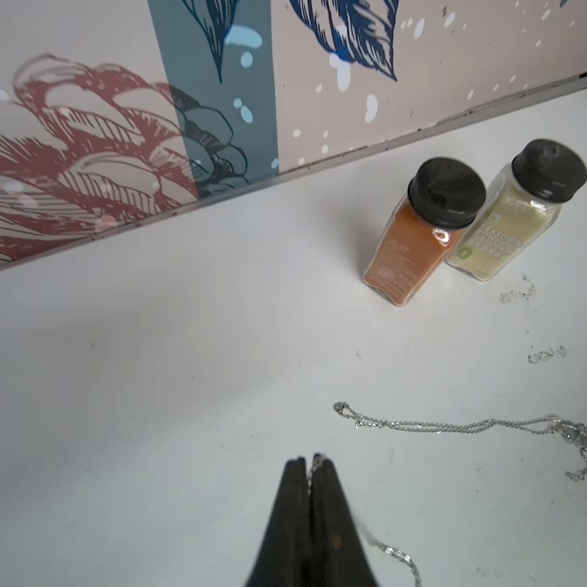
Q1. If the pale-powder jar at pixel (x=500, y=234) and the orange-powder jar at pixel (x=409, y=249) were packed in a box in reverse order from how the photo shows them, which side would the pale-powder jar at pixel (x=500, y=234) be on, left or right?
A1. Left.

Q2. If this photo were mirrored side-to-side, on which side of centre would the pale-powder jar at pixel (x=500, y=234) be: left or right?
A2. Left.

